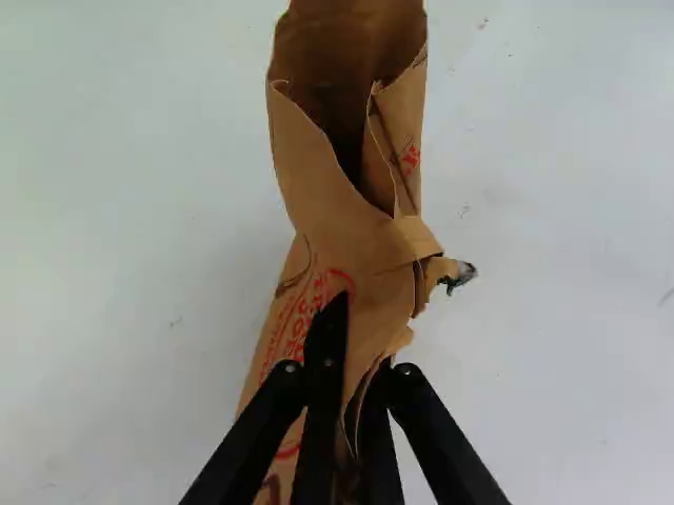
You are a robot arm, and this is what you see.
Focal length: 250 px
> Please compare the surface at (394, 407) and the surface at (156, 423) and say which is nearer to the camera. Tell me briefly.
That would be the surface at (394, 407).
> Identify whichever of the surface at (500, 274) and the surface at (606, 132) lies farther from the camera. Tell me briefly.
The surface at (606, 132) is farther.
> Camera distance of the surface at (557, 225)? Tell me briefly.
449 mm or so.
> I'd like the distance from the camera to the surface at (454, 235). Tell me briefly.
The depth is 441 mm.
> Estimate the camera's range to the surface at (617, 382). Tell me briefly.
Roughly 388 mm from the viewpoint.
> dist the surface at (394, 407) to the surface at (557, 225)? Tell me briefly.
roughly 504 mm
